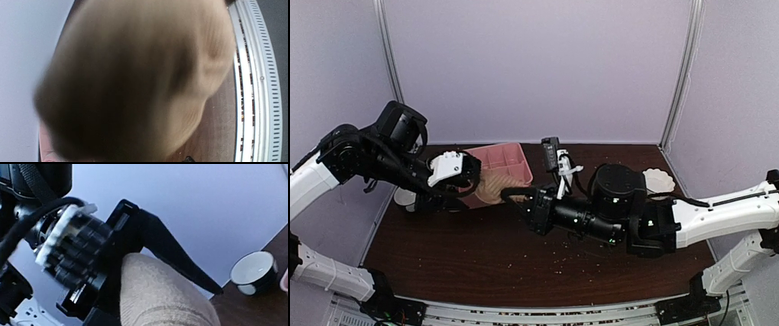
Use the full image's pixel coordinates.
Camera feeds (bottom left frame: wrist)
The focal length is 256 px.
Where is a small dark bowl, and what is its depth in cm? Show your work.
Pixel: (253, 272)
Opposite edges: (236, 285), (274, 259)
Apparent span = sqrt((274 - 236)**2 + (285 - 259)**2) = 46 px
Real span ~ 10.5 cm
Depth = focal length * real span / apparent span = 256 * 10.5 / 46 = 58.4 cm
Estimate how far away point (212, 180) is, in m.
0.694
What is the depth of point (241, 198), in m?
0.742
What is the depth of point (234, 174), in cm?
71.8
